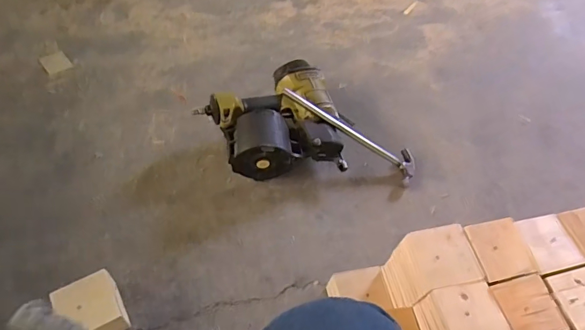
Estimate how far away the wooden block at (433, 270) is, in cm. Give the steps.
Opposite edges: (384, 279), (471, 247)
Real span across the line of sight ≈ 15.7 cm
Span in pixels = √((471 − 384)² + (279 − 247)²) = 93 px
Focal length ≈ 420 px
Depth = focal length × real span ÷ span in pixels = 420 × 15.7 ÷ 93 = 70.9 cm
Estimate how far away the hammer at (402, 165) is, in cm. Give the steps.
Opposite edges: (283, 88), (409, 183)
Real span across the line of sight ≈ 37.8 cm
Span in pixels = √((409 − 283)² + (183 − 88)²) = 158 px
Depth = focal length × real span ÷ span in pixels = 420 × 37.8 ÷ 158 = 100.5 cm
